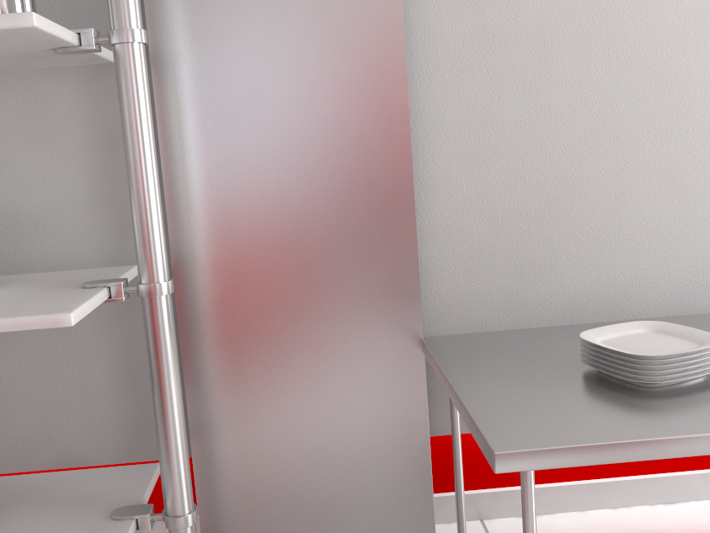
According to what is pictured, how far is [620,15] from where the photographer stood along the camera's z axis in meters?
1.84

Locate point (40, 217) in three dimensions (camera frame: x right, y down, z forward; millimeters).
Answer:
(-780, -121, 1818)

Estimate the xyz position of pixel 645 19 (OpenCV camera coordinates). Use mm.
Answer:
(713, -607, 1848)

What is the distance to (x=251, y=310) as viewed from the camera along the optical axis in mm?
1823

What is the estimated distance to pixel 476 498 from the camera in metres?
2.32

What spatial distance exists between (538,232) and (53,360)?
1.28 m

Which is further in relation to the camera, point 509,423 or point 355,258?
point 355,258

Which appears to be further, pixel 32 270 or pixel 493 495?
pixel 493 495

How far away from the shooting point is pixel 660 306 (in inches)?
77.6

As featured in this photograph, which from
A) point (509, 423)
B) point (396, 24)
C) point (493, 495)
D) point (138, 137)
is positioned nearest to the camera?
point (509, 423)

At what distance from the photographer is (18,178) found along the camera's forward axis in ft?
5.90

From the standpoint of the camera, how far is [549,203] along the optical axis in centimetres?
191

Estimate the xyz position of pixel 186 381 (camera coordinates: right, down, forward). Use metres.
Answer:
(-0.42, 0.29, 1.84)

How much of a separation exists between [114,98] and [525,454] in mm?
1256

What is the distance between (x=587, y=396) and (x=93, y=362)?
1198mm

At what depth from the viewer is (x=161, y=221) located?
1.52 metres

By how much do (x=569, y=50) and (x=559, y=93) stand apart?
0.34 ft

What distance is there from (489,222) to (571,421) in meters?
0.72

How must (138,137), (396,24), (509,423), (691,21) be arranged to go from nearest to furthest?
(509,423) → (138,137) → (396,24) → (691,21)

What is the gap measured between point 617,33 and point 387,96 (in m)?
0.60

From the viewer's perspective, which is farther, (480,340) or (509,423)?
(480,340)

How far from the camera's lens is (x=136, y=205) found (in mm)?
1497

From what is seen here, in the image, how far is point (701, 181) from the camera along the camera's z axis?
1.92 meters
